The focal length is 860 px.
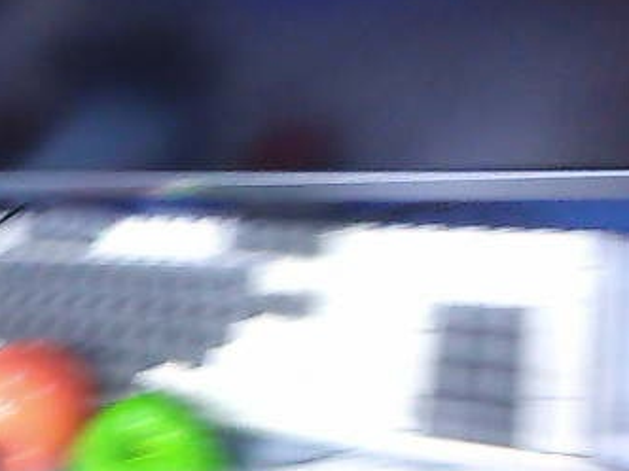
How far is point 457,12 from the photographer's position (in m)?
0.303

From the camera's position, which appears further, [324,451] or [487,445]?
[324,451]

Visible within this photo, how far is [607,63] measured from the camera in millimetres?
306

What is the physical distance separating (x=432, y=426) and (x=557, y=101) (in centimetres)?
19.9

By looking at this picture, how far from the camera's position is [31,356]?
0.477 m

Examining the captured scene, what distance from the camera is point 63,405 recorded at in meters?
0.467

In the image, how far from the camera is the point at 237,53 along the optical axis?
0.340m

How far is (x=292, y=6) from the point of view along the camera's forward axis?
0.316m

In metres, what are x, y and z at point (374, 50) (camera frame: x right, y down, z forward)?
(0.022, -0.070, 0.323)

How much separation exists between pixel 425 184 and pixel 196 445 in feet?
0.608

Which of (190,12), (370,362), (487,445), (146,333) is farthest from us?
(146,333)

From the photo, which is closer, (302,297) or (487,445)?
(487,445)

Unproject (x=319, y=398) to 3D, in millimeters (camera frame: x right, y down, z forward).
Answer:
(2, 89, 481)

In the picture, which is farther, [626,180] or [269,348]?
[269,348]

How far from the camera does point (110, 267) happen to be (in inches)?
22.71

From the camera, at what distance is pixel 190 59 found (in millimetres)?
348

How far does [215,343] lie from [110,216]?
0.483 feet

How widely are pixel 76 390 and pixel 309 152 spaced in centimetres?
20.6

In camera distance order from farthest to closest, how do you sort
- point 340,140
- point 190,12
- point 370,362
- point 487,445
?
point 370,362 > point 487,445 > point 340,140 > point 190,12

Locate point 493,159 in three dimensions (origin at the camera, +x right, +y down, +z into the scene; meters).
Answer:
(0.071, -0.031, 0.354)

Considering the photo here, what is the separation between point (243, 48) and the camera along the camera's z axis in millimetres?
337

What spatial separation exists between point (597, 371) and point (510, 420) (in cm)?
4.9

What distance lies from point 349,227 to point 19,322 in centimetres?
23.3
